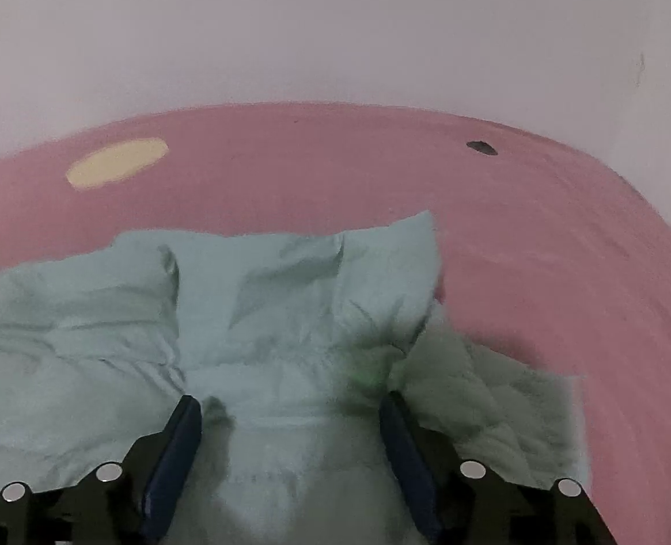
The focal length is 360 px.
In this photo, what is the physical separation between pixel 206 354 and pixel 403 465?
0.074 m

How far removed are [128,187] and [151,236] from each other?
0.099 metres

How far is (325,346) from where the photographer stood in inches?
4.69

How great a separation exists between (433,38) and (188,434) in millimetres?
529

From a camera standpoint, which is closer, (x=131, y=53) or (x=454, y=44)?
(x=131, y=53)

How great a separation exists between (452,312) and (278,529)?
4.10 inches

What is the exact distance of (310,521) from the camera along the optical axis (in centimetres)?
7.7

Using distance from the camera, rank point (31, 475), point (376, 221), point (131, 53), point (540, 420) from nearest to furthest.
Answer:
point (31, 475) < point (540, 420) < point (376, 221) < point (131, 53)

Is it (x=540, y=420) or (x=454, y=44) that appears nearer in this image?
(x=540, y=420)

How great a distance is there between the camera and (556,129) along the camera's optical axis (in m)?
0.498

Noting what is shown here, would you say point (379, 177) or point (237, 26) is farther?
point (237, 26)

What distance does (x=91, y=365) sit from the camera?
106 mm

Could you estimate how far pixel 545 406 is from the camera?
107 millimetres

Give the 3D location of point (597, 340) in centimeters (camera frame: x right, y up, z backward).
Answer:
(12.9, -2.8, -13.6)

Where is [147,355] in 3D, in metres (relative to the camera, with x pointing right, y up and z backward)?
(-0.067, -0.029, -0.111)

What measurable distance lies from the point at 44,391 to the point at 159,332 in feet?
0.179

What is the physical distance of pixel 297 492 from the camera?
84 millimetres

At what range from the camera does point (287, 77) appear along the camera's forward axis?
426 millimetres

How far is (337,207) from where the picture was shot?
19.2 centimetres

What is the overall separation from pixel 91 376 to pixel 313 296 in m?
0.089

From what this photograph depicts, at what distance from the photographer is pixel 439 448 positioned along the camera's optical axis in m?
0.078

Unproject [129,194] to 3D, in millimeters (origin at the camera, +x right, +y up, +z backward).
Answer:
(-130, 54, -198)

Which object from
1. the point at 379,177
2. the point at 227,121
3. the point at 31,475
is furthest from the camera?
the point at 227,121
